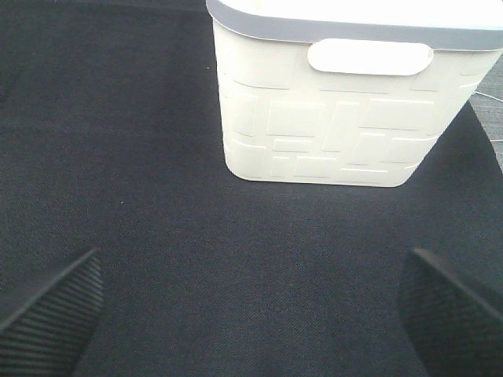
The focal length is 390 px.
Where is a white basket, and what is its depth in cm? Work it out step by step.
Position in the image: (346, 118)
Edge pixels: (219, 93), (472, 93)
Size in the image = 472 - 219 = 253 px
Real size ≈ 20.5 cm
Distance = focal length × real size / size in the image = 390 × 20.5 / 253 = 31.6 cm
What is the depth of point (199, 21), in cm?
59.7
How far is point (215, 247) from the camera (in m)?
0.368
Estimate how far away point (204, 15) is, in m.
0.608
